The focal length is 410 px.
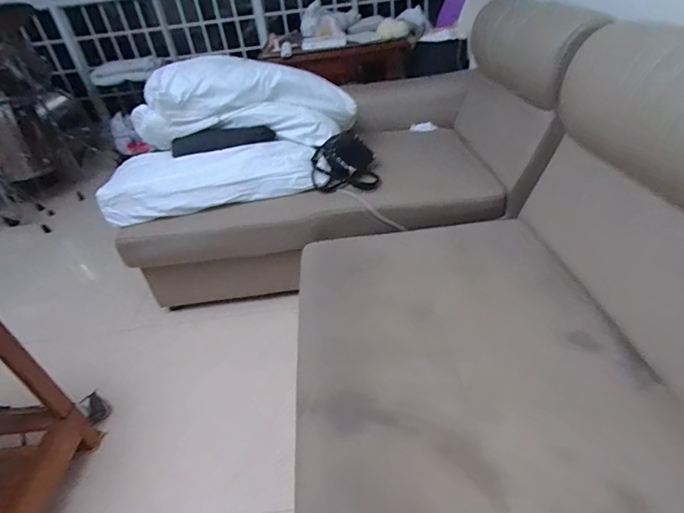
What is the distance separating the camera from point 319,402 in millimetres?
844

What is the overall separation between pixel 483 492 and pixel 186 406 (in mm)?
1108

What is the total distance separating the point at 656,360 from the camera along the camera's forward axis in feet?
2.717

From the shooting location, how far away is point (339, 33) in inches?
104.19

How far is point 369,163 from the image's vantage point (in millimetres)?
1696

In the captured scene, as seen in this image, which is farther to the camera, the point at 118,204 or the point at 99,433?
the point at 118,204

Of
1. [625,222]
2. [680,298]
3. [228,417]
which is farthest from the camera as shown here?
[228,417]

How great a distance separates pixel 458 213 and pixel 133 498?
4.678ft

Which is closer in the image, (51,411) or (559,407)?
(559,407)

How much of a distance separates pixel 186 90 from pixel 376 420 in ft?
4.657

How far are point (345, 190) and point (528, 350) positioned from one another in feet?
2.993

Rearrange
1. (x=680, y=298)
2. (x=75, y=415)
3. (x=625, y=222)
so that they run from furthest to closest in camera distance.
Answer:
(x=75, y=415) → (x=625, y=222) → (x=680, y=298)

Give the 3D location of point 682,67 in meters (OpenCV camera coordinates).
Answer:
(0.666, -0.369, 0.811)

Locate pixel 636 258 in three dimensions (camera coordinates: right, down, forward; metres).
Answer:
(0.663, 0.004, 0.915)

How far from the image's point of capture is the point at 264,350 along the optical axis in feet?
5.227

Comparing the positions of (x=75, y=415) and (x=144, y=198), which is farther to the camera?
(x=144, y=198)

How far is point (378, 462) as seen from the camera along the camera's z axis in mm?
717

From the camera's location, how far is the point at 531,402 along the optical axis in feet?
2.829

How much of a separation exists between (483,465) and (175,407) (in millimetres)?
1119

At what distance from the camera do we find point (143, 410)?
1.412 metres

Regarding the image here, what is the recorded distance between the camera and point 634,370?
2.762ft

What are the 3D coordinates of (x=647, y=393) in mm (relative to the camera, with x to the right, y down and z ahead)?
(610, 275, 801)

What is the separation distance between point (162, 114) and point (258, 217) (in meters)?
0.524
